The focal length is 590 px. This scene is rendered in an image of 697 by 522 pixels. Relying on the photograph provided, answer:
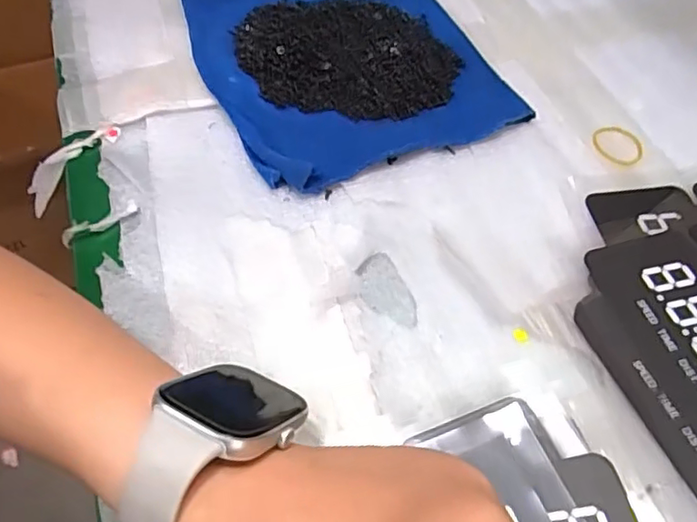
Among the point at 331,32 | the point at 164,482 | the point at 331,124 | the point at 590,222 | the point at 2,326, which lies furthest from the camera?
the point at 331,32

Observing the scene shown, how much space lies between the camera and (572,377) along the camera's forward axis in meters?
0.25

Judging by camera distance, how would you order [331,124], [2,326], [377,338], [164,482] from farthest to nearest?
[331,124]
[377,338]
[2,326]
[164,482]

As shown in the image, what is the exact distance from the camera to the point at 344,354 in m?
0.26

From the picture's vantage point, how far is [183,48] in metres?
0.38

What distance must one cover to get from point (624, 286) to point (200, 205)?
0.698ft

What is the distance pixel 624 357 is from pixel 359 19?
0.27m

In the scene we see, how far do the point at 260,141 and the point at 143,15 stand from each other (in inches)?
5.81

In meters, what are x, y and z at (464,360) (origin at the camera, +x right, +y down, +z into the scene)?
(0.051, 0.043, 0.259)

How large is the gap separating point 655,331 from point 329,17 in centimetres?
27.5

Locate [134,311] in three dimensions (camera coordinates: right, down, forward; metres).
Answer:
(-0.100, 0.024, 0.278)

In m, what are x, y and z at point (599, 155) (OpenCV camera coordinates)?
(0.140, -0.059, 0.332)

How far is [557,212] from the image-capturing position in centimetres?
30.3

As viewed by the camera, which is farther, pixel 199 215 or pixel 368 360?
pixel 199 215

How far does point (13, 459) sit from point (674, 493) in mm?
1079

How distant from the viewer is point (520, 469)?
229mm

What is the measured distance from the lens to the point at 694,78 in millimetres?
372

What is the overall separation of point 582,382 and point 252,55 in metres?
0.26

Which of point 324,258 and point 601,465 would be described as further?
point 324,258

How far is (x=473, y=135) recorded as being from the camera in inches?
13.24

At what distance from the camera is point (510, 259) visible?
0.943 ft

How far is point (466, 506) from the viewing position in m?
0.16

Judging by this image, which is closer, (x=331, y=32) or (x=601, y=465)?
(x=601, y=465)
